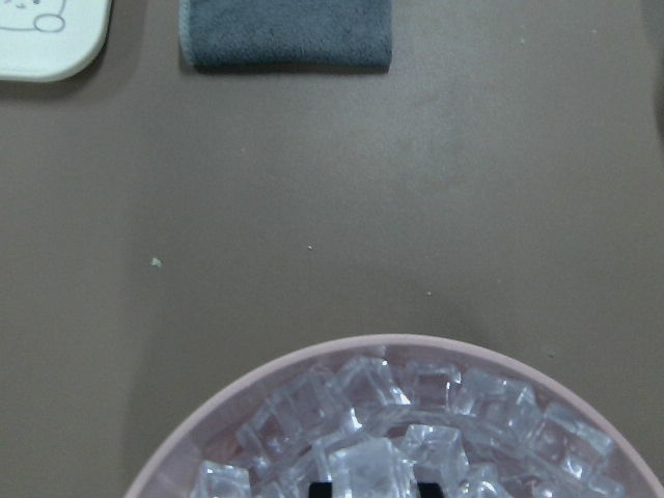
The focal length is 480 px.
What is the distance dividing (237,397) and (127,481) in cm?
12.0

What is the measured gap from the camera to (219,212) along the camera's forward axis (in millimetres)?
270

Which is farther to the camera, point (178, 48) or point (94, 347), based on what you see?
point (178, 48)

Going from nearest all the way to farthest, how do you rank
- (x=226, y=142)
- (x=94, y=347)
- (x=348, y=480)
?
1. (x=348, y=480)
2. (x=94, y=347)
3. (x=226, y=142)

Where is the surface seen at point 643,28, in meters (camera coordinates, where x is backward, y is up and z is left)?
(-0.296, 0.136, -0.193)

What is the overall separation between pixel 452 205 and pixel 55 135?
232mm

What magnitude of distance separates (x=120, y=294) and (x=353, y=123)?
162 mm

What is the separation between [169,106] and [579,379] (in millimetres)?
275

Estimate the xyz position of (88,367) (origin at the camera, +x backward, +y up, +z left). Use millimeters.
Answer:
(-253, -64, 129)

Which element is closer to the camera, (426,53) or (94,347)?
(94,347)

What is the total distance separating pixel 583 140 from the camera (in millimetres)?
282

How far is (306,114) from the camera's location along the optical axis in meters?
0.282

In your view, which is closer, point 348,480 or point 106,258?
point 348,480

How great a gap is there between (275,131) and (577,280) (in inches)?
7.50

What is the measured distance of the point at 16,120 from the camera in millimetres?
277

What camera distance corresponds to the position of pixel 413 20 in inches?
11.58

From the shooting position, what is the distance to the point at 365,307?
26.2 centimetres

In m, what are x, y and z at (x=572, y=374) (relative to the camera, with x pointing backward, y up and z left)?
(-0.257, -0.068, -0.128)

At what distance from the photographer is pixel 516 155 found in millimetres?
280

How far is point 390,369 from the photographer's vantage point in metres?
0.179

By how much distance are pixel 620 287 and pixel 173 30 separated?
300 millimetres

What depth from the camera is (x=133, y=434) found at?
0.812 feet

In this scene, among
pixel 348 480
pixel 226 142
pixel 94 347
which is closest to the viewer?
pixel 348 480
